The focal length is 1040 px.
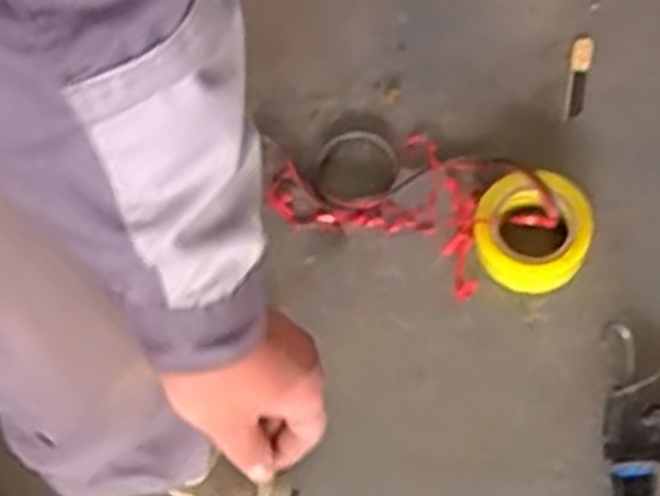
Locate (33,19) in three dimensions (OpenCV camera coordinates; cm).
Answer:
(-10.1, -7.9, 37.5)

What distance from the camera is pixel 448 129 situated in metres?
1.085

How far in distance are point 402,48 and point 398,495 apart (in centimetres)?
46.9

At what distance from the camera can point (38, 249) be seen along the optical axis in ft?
1.907

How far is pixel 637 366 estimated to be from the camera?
0.957 meters

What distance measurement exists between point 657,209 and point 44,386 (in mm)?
643

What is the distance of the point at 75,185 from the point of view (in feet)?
1.461

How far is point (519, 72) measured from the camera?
43.61 inches

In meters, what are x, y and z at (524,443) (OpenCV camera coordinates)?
(0.187, 0.187, 0.977)

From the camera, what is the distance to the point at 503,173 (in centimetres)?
104.5

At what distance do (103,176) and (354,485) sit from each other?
616 millimetres

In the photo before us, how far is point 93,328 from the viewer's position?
64.2 centimetres

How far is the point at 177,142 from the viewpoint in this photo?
0.435 m

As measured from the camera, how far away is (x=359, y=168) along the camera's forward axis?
3.563ft

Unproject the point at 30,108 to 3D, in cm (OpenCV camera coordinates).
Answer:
(-11.0, -5.2, 40.4)
